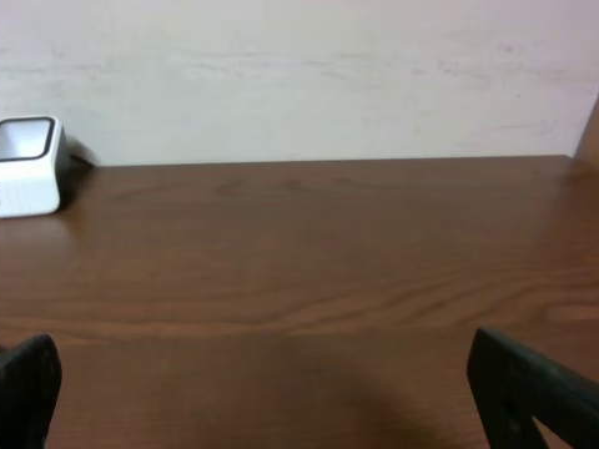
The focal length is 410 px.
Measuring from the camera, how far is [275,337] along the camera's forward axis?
316 mm

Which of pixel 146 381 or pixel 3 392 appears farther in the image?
pixel 146 381

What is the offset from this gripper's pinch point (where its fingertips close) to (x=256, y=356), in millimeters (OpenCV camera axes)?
(-22, 63, 204)

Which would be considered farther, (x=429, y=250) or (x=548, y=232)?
(x=548, y=232)

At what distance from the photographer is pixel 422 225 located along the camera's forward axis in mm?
476

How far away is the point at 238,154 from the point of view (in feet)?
1.949

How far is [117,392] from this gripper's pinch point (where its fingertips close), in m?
0.218

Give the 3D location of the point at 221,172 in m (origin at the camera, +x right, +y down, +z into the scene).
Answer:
(-0.112, -0.074, 0.571)

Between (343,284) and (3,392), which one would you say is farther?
(343,284)

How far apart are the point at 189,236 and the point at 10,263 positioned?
0.577 feet

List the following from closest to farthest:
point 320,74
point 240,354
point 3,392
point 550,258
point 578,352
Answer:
point 3,392 → point 240,354 → point 578,352 → point 550,258 → point 320,74

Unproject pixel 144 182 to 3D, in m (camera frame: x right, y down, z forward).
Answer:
(-0.211, -0.057, 0.530)

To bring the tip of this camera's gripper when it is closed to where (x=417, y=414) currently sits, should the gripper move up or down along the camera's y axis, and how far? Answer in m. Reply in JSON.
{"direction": "down", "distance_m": 0.088}

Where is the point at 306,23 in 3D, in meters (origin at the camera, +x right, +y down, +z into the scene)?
(0.008, -0.257, 0.517)

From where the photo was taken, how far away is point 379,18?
1.736 feet

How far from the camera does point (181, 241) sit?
1.377 ft

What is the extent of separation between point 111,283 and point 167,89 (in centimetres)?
29.5

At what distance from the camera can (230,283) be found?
1.207 feet

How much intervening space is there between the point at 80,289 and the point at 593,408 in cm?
36.9

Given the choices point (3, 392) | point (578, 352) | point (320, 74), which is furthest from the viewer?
point (320, 74)

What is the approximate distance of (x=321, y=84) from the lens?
0.561m

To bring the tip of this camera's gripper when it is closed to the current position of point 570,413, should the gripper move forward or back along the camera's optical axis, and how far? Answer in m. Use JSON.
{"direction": "back", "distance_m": 0.024}

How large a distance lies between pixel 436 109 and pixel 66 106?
520 mm

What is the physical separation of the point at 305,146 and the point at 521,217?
29.2 centimetres

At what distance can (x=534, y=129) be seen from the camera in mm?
649

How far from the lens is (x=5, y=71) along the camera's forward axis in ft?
1.582

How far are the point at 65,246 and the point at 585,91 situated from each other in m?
0.730
